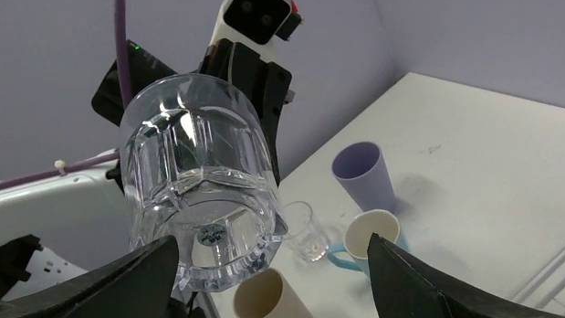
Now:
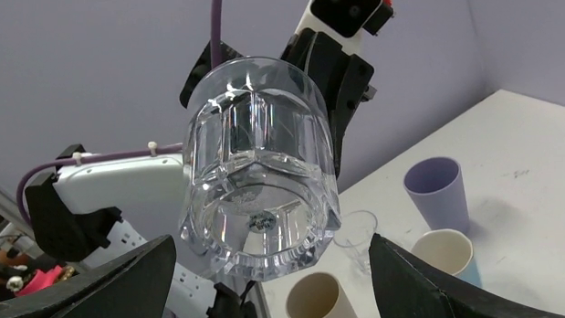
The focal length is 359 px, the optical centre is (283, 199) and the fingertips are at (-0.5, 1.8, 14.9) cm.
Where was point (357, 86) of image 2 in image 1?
[278, 92]
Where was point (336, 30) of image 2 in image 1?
[251, 38]
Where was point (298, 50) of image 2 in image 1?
[218, 61]
